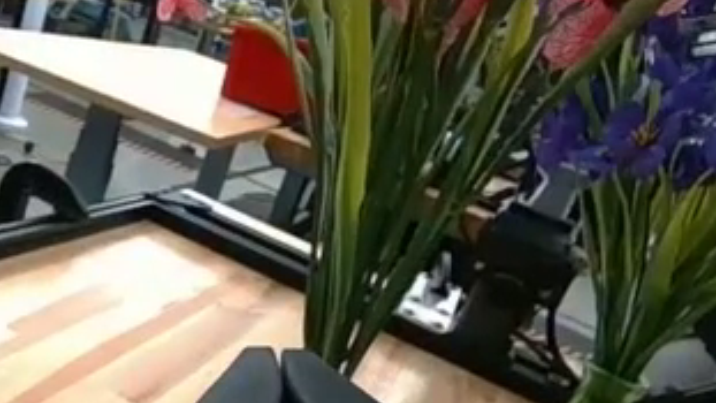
farther from camera: the spot at (x=585, y=401) than the spot at (x=675, y=185)? Answer yes or no. Answer: Yes.
Please report the distance between the lens and the spot at (x=332, y=84). Answer: The spot at (x=332, y=84) sits about 7.0 in away.
please estimate depth for the spot at (x=270, y=376) Answer: Somewhere near 3.6 in.
